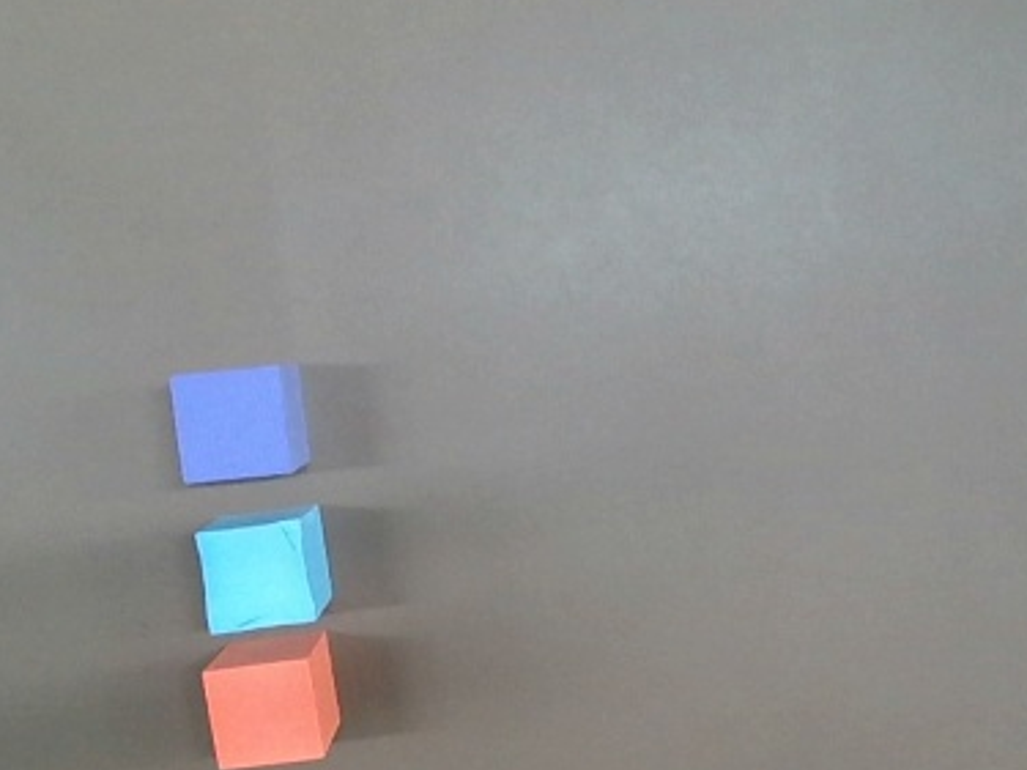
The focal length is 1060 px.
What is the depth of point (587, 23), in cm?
61.6
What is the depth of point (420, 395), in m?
0.645
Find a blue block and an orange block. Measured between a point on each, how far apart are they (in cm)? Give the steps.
Blue block: at (267, 563), depth ≈ 59.4 cm
Orange block: at (272, 680), depth ≈ 60.6 cm
Gap in the image plane ≈ 6.8 cm
Depth gap = 60.6 - 59.4 = 1.2 cm
Distance = √(gap in the image plane² + depth gap²) = √(6.8² + 1.2²) = 6.9 cm
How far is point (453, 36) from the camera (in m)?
0.615
